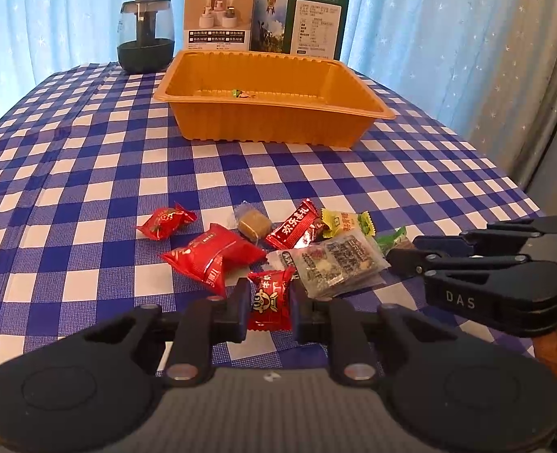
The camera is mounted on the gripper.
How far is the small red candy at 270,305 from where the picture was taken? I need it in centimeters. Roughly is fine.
14
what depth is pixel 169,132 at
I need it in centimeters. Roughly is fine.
34
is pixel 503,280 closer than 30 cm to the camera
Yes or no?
yes
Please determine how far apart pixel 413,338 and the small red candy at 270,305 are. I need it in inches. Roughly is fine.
3
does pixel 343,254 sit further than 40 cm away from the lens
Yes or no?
no
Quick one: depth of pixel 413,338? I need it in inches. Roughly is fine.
3
